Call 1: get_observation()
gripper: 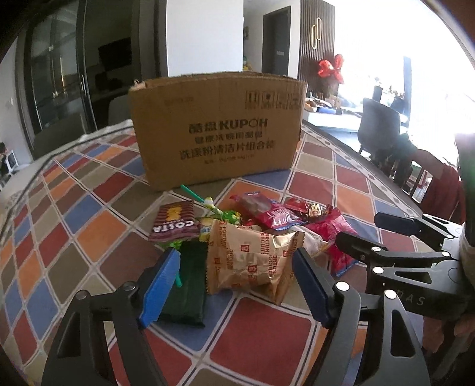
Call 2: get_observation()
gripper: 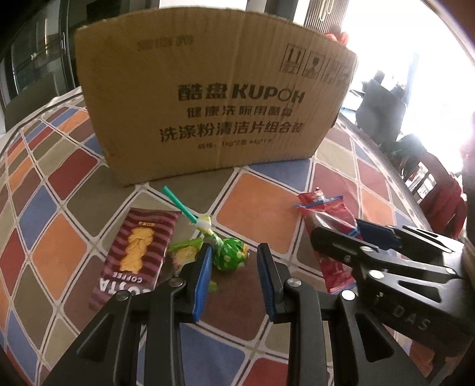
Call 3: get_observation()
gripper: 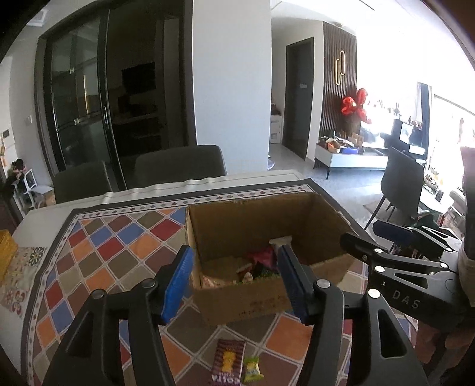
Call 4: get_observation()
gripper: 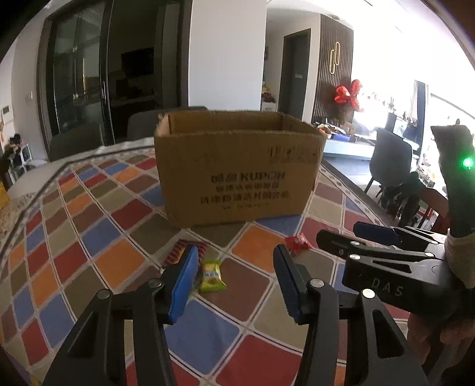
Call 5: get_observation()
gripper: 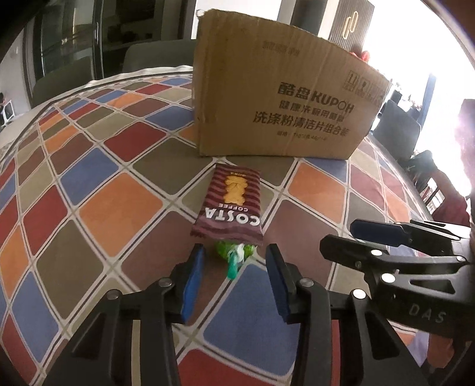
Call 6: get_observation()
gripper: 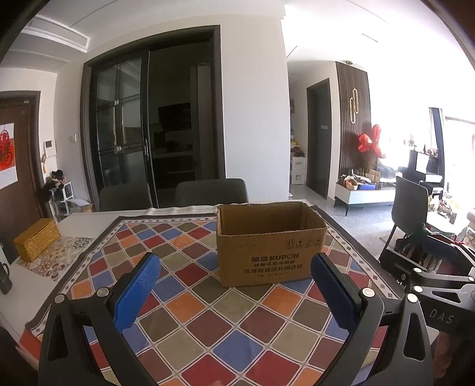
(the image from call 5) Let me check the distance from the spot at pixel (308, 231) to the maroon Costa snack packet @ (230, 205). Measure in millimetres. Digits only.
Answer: 78
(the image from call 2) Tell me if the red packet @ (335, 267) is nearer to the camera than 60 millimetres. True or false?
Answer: false
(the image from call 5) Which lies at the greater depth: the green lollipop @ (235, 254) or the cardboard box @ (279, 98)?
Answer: cardboard box
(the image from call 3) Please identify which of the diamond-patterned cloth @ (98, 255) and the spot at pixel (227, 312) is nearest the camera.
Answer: spot at pixel (227, 312)
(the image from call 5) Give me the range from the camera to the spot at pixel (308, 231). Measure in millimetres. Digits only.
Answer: 155
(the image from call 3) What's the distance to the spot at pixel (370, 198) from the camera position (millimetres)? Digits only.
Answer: 1874
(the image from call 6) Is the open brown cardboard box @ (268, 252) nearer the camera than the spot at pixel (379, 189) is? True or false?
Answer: true
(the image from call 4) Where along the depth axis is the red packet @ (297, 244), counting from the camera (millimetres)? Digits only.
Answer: 242
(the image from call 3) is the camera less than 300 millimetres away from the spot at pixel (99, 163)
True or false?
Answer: false
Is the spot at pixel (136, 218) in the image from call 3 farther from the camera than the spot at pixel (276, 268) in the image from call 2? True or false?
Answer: true
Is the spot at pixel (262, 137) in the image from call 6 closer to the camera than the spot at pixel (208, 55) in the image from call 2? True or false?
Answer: false
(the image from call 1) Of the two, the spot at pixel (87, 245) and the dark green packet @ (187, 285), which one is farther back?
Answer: spot at pixel (87, 245)
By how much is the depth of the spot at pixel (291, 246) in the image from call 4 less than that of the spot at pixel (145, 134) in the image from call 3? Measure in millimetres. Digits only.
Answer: 2582
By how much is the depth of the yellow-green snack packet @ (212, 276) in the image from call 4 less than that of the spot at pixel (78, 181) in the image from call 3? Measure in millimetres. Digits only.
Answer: 434
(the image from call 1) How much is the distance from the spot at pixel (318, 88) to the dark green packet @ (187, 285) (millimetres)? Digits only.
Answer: 2956
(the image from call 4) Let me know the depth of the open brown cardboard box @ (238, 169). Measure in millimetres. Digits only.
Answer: 226
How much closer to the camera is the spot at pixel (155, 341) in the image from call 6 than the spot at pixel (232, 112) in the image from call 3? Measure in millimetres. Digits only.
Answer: 1013
